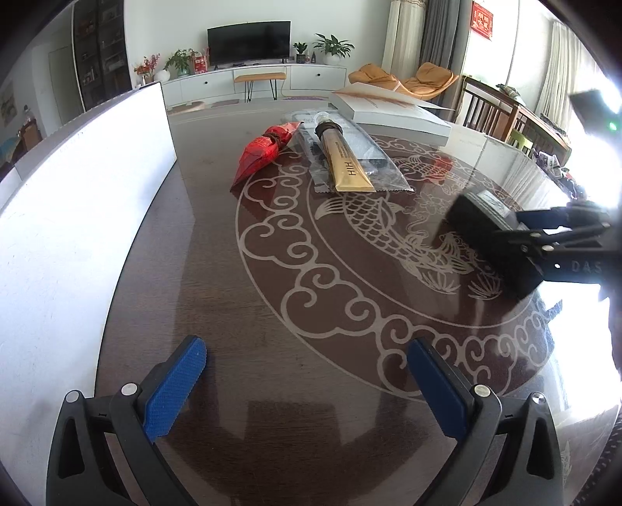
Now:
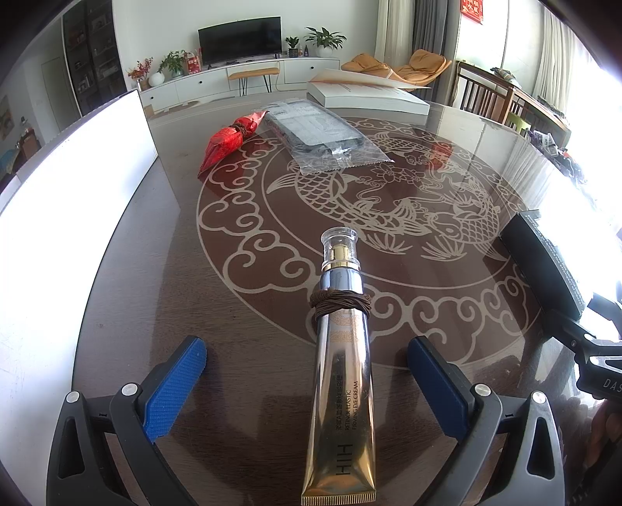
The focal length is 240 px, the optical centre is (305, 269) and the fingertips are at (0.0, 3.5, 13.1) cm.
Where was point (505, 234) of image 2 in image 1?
[528, 269]
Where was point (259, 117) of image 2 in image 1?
[294, 128]
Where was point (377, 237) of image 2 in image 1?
[430, 275]
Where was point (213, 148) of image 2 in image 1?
[250, 159]
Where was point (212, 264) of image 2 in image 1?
[267, 302]
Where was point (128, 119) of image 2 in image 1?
[148, 114]
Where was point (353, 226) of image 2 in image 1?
[409, 263]
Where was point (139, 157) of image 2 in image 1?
[159, 159]
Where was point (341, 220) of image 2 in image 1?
[396, 256]
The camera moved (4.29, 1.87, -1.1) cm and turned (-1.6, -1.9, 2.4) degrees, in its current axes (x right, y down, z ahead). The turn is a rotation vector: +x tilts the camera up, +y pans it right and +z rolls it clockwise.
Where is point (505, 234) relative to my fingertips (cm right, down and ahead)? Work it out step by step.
In image 1: (528, 269)
Lens distortion: too large to triangulate
Depth ≈ 15.2 cm
Right of the camera ≈ 17.3 cm
Down from the camera ≈ -3.0 cm
Offset = (right, down, depth) - fingertips = (17.3, -3.0, 15.2) - (0.0, 3.5, 13.1) = (17.3, -6.5, 2.1) cm
Would the fingertips close on that exact spot? no
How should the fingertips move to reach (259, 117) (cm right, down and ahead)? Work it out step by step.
In image 1: (294, 128)
Lens distortion: too large to triangulate
Depth ≈ 23.9 cm
Right of the camera ≈ -5.4 cm
Down from the camera ≈ -18.0 cm
Offset = (right, down, depth) - fingertips = (-5.4, -18.0, 23.9) - (0.0, 3.5, 13.1) = (-5.4, -21.5, 10.8) cm
Would the fingertips close on that exact spot? no
